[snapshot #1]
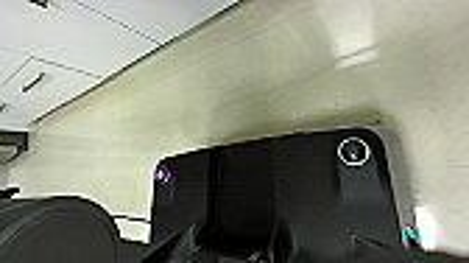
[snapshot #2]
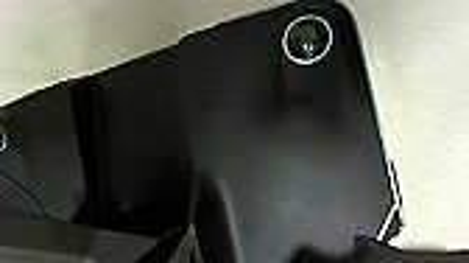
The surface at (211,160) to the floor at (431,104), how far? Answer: approx. 460 mm
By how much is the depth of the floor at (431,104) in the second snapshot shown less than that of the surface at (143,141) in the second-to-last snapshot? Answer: 797 mm
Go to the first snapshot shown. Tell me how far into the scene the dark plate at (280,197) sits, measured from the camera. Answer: approx. 548 mm
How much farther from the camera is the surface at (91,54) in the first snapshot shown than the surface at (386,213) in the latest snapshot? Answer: 915 mm
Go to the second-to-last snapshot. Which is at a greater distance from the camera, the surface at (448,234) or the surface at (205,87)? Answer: the surface at (205,87)
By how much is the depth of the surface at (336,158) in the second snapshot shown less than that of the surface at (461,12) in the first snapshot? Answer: 381 mm
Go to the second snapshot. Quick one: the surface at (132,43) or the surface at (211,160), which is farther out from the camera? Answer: the surface at (132,43)
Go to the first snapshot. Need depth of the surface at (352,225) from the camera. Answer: approx. 473 mm
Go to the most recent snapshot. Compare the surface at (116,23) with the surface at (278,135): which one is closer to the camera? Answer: the surface at (278,135)
